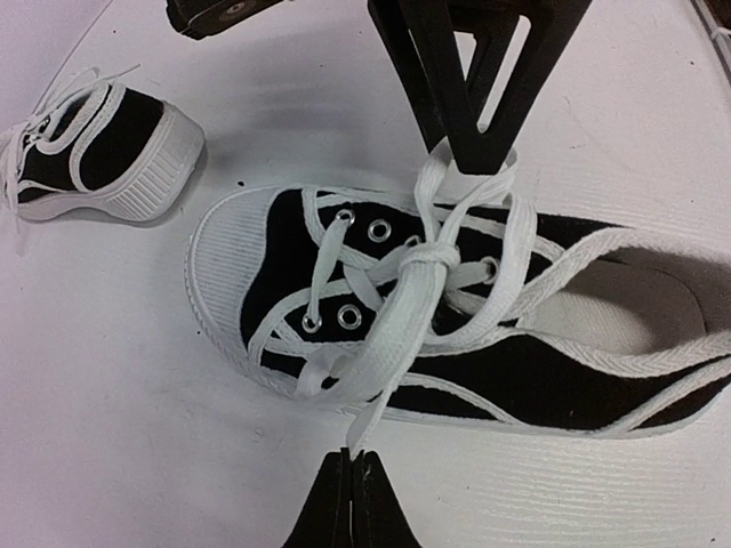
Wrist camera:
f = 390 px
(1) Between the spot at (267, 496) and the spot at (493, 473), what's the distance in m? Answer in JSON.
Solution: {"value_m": 0.107}
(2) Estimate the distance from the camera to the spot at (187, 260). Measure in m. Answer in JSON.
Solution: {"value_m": 0.167}
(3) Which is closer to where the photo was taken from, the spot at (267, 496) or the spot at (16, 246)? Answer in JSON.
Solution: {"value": "spot at (267, 496)"}
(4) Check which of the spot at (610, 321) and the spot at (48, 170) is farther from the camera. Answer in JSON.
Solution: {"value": "spot at (48, 170)"}
